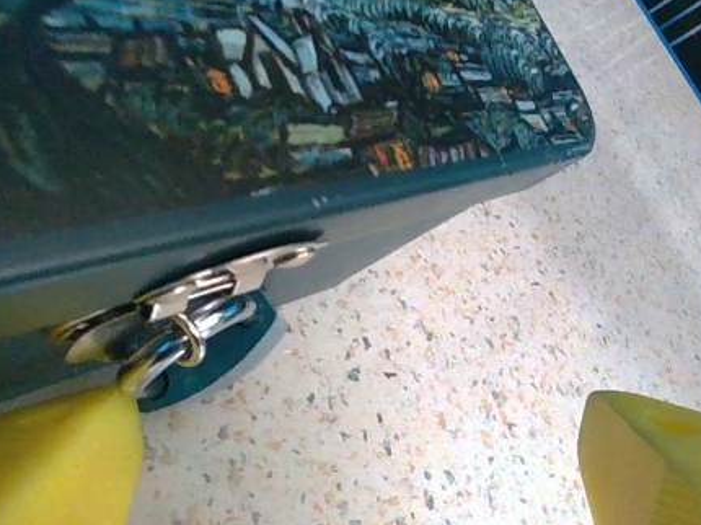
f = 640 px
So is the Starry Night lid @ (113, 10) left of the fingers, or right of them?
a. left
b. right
a.
